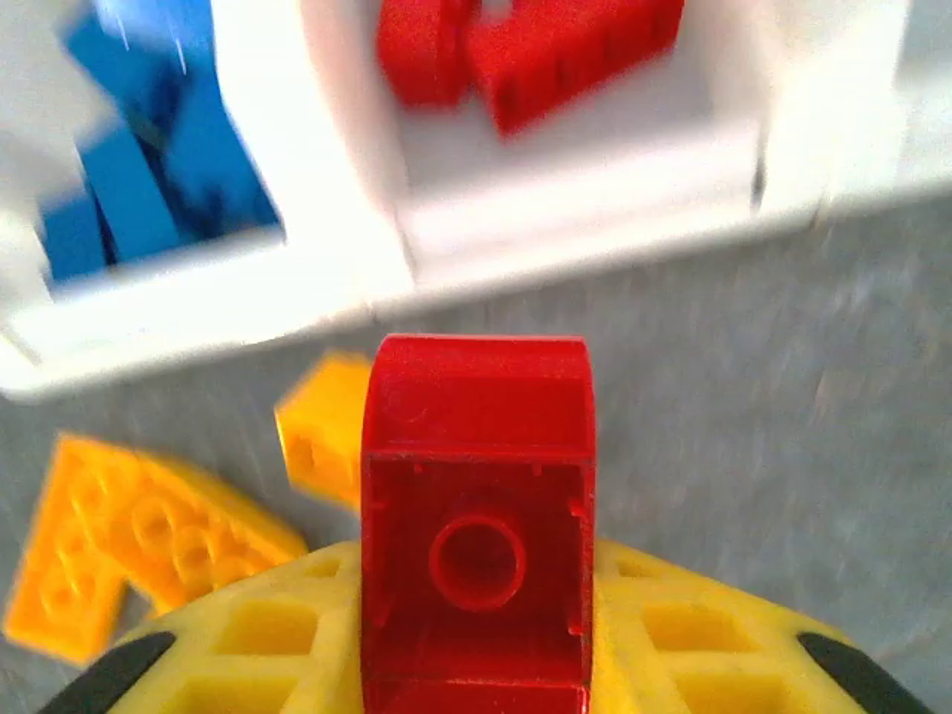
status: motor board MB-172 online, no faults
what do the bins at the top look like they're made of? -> White plastic
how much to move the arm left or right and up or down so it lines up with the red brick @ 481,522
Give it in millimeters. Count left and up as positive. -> [0, 20]
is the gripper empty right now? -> No, it's holding a piece
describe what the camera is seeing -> A yellow gripper holds up a piece with a hollow underside, above a grey surface with loose toy bricks and white bins of sorted bricks behind.
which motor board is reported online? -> MB-172
